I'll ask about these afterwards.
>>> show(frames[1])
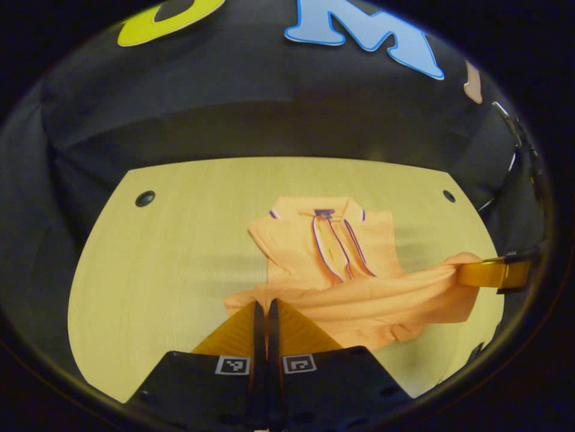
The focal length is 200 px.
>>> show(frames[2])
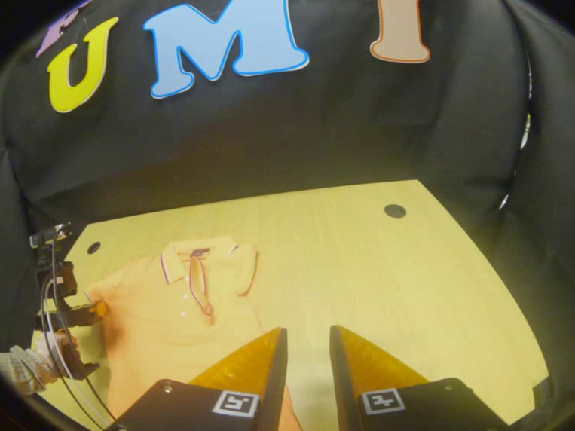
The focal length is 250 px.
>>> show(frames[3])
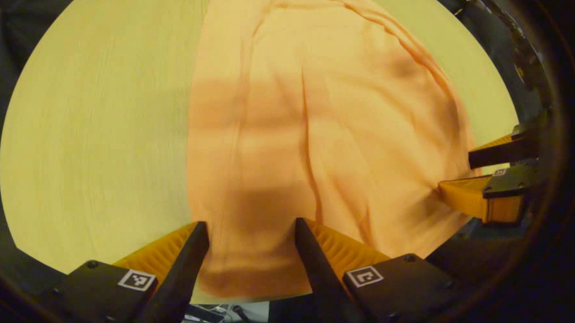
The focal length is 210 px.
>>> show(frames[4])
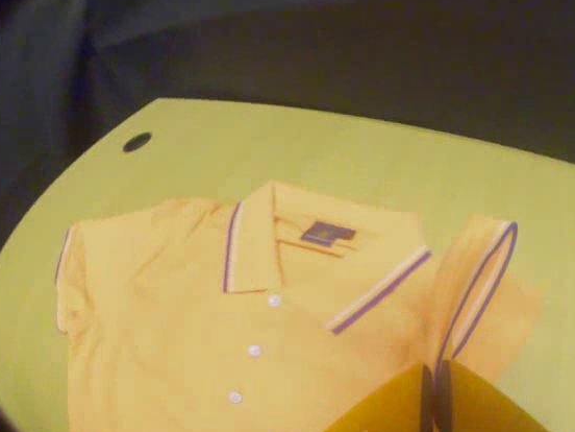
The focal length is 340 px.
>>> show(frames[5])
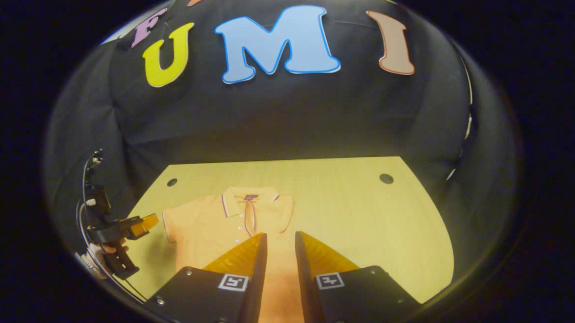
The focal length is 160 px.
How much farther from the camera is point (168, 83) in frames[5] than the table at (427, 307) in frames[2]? 0.066 m
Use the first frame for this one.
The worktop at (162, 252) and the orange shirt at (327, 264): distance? 0.286 m
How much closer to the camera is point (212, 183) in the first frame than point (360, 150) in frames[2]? 0.170 m
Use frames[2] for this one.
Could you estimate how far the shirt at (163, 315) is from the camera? 0.363 m
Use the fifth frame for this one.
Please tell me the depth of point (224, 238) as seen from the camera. 0.330 m
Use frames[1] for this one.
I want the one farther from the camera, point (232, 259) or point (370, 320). Point (232, 259)
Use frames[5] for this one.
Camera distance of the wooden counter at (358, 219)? 0.356 m
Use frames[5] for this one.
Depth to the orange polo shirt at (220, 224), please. 0.366 m
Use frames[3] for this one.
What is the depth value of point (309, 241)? 0.125 m
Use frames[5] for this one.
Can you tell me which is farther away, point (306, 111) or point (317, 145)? Point (317, 145)
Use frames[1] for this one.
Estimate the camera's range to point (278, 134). 0.437 m
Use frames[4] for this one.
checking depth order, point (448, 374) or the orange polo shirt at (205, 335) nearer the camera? Point (448, 374)
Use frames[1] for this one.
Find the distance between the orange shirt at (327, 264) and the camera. 0.286 m
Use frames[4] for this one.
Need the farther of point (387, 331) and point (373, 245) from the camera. Point (373, 245)
